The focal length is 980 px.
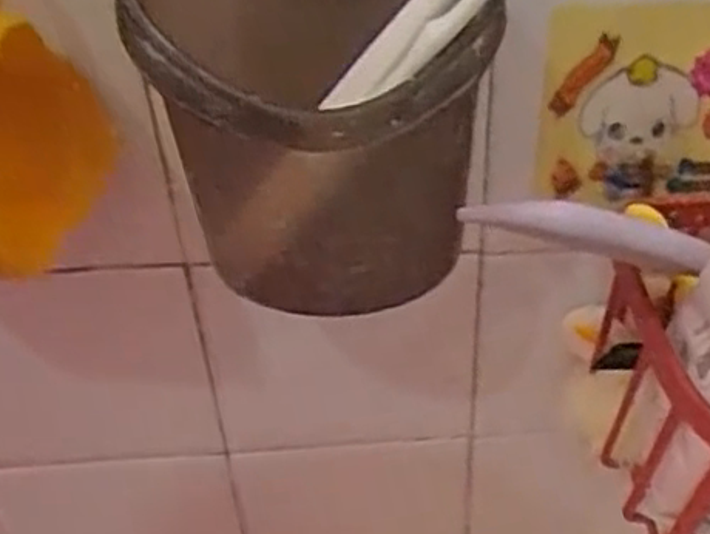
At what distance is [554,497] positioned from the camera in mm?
479

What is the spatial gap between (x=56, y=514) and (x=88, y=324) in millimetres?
126

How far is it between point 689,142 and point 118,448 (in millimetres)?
270

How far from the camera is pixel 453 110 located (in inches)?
9.59

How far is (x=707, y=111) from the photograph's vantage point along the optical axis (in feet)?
1.10

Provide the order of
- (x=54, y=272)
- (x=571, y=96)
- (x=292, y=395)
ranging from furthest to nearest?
(x=292, y=395) → (x=54, y=272) → (x=571, y=96)

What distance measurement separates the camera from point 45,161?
33.9cm

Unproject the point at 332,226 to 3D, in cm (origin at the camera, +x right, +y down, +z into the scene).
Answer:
(-0.6, -1.1, 27.2)

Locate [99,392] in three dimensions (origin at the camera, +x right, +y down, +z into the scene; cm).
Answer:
(-10.2, 5.2, 41.0)

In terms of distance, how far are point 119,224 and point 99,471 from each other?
0.463 feet

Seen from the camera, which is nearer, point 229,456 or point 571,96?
point 571,96

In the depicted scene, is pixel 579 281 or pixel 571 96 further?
pixel 579 281

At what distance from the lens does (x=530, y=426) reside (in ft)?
1.44

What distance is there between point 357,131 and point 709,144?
161 millimetres

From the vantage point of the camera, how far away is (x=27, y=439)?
0.43 metres

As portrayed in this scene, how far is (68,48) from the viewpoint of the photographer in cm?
31.2

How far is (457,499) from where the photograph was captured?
47.5 centimetres

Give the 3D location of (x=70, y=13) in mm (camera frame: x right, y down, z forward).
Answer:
(-82, -73, 306)

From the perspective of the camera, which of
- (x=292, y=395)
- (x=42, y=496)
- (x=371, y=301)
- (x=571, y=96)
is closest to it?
(x=371, y=301)

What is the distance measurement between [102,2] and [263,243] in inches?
3.40

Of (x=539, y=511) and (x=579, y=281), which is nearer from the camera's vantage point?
(x=579, y=281)

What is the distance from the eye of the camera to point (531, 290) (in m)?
0.38

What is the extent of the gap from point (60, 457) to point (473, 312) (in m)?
0.19
